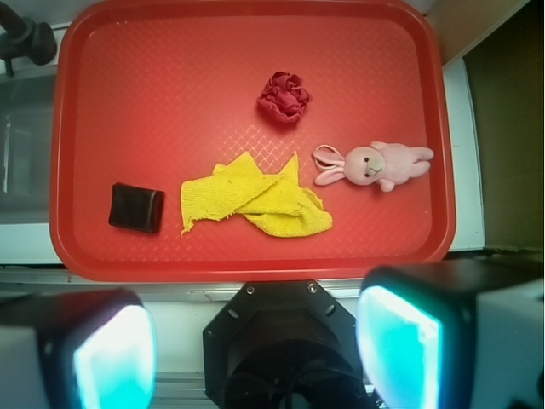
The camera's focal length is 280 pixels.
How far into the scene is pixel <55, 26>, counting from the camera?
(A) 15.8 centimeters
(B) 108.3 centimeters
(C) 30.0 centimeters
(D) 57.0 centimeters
(C)
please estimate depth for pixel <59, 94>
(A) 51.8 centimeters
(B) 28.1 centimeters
(B)
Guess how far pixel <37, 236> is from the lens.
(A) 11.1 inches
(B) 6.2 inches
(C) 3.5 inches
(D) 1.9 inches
(A)
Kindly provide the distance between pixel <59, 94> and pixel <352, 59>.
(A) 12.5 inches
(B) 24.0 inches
(A)
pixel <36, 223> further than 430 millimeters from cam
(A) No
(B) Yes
(A)
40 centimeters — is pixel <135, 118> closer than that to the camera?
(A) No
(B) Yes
(B)
